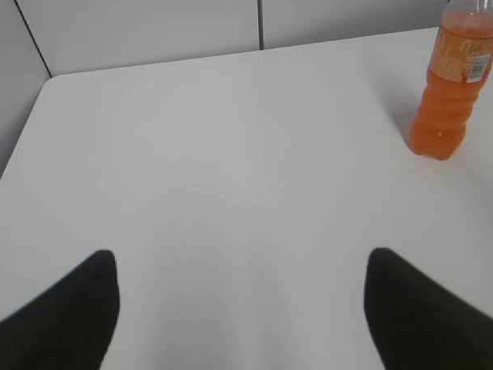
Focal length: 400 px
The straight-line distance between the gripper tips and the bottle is 39.9 centimeters.
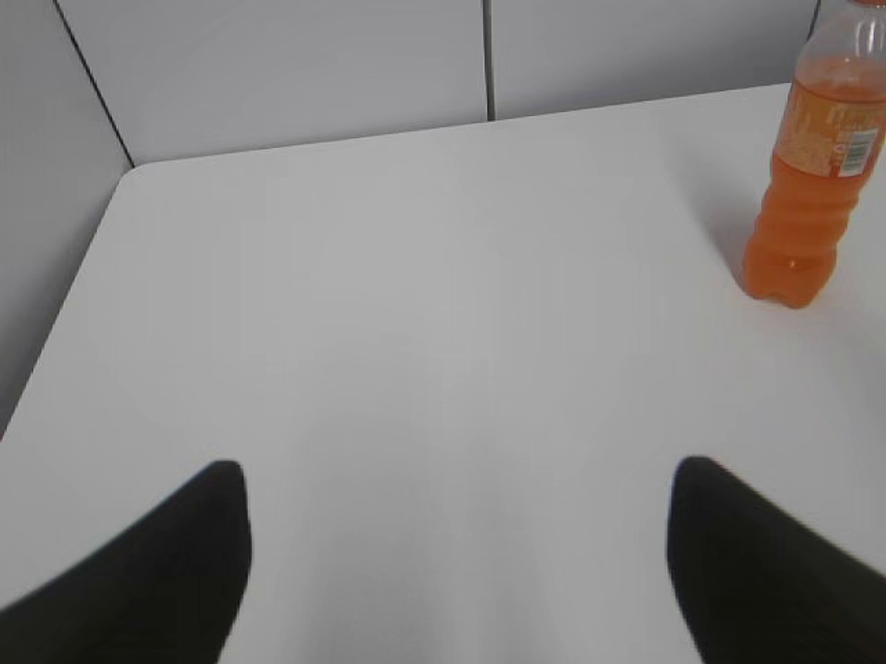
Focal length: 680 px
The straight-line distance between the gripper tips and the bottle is 39.5 centimeters.
